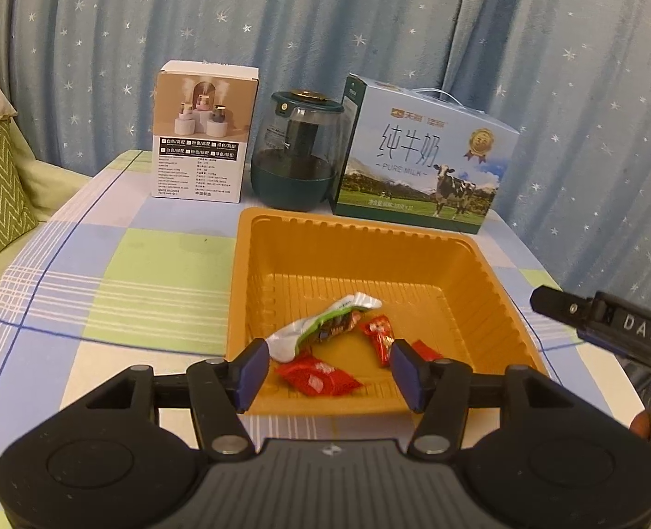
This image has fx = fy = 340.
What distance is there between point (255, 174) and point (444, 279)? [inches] around 11.5 inches
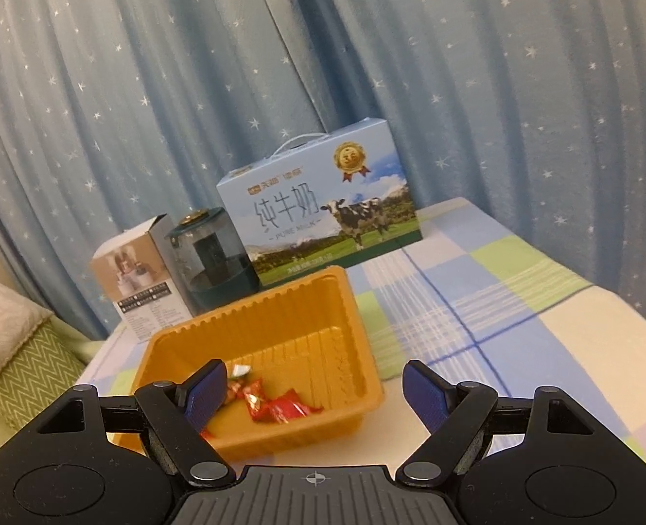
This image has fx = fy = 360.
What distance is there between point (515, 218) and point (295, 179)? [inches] around 19.7 inches
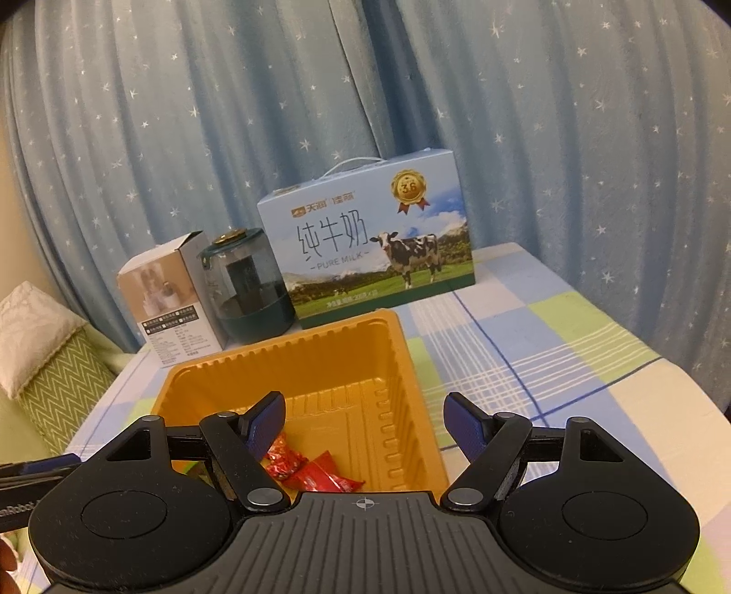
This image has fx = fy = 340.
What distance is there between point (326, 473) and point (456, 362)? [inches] around 7.5 inches
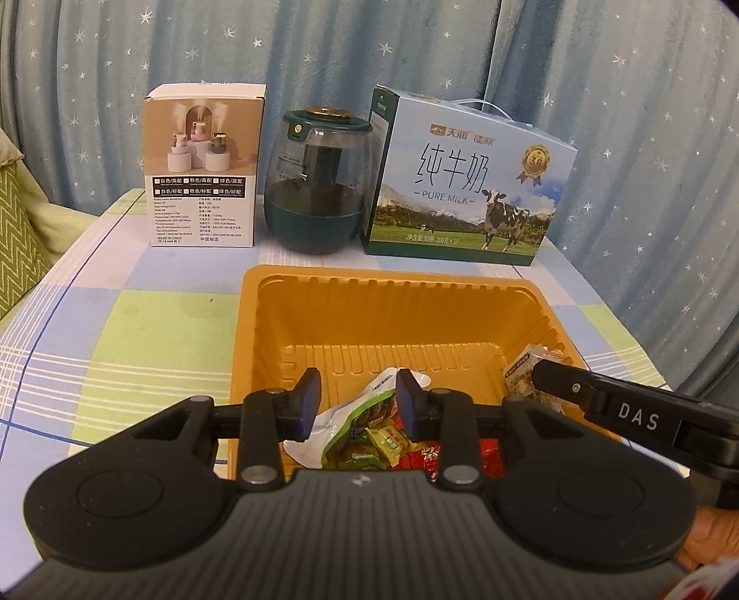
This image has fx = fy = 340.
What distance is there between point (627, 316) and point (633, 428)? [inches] around 41.0 inches
